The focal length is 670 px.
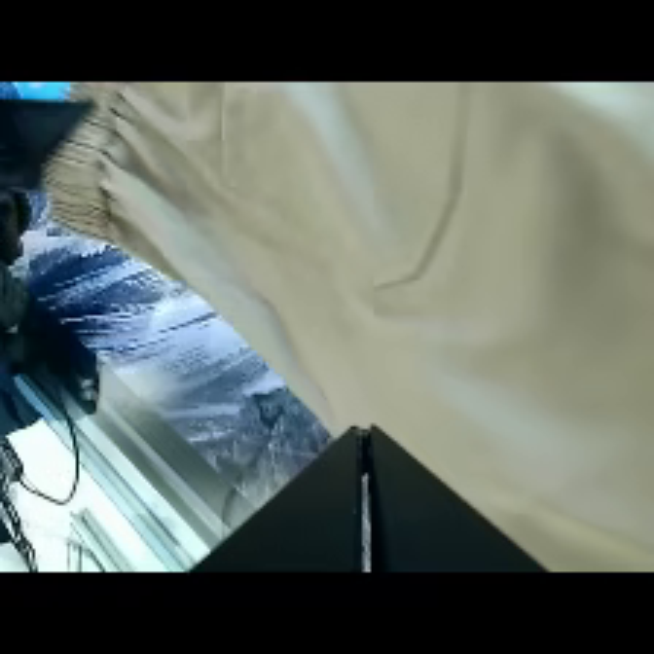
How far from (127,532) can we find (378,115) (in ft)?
1.57

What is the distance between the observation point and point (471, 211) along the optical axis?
32.6cm

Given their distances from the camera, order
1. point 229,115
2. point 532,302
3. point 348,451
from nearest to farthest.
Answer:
point 348,451 < point 532,302 < point 229,115

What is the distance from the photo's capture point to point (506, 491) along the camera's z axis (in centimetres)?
32.8

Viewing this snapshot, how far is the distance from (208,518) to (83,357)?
21.6 cm

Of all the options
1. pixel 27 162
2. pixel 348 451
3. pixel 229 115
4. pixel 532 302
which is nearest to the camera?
pixel 348 451

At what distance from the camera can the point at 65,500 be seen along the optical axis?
761mm

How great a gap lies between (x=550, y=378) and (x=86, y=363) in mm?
471

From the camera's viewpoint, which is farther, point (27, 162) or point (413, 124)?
point (27, 162)

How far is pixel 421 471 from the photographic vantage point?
0.14 meters

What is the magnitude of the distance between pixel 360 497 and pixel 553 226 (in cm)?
21.3

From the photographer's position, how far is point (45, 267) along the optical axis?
677 millimetres

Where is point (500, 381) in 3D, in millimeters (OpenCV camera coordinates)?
(103, 9, 323)

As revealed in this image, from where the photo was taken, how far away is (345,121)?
1.192 ft

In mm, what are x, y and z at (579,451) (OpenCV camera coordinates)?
(131, 40, 300)

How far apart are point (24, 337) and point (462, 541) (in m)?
0.70

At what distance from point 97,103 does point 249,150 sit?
18.9cm

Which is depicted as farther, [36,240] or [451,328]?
[36,240]

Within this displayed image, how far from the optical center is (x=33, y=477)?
2.693ft

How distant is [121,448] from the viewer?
638 millimetres

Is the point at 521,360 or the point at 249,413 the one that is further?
the point at 249,413

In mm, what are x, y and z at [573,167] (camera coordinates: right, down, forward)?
(124, -84, 291)

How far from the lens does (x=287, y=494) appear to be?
0.409 ft
